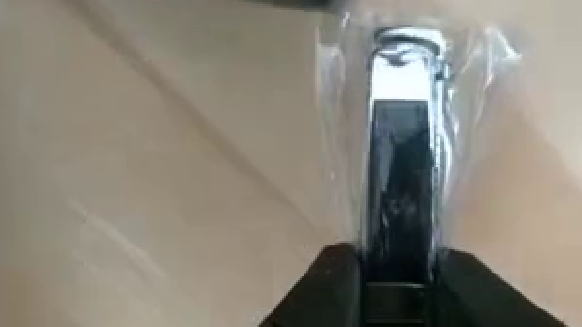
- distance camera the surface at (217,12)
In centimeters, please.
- The depth of the surface at (217,12) is 10.7 centimeters.
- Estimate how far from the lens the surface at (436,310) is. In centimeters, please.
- From the viewpoint of this photo, the surface at (436,310) is 9.2 centimeters away.
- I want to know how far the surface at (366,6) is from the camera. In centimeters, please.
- The surface at (366,6) has a depth from the camera of 10.7 centimeters.
